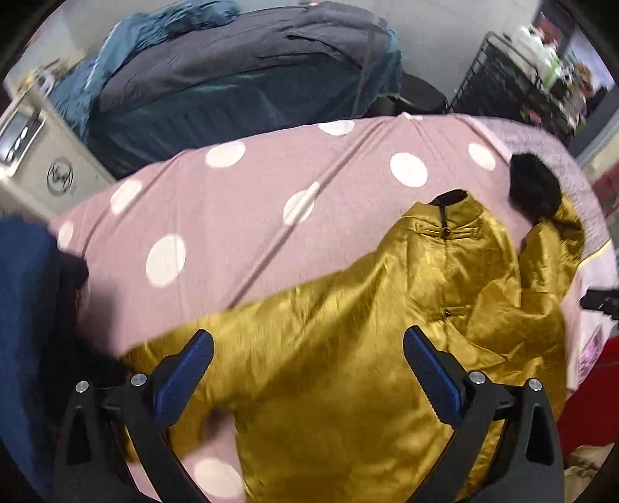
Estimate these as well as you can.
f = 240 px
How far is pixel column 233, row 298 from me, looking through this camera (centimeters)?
About 26.9 centimeters.
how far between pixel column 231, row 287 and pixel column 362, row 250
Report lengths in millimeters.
It's about 169 millimeters.
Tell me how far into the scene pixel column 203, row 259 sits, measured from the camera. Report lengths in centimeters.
I'd estimate 28.5 centimeters.
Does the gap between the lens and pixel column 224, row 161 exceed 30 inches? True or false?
False
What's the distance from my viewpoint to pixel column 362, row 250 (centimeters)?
Roughly 30.0 centimeters from the viewpoint.
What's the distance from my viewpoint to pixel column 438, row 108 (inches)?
Its depth is about 31.3 inches.
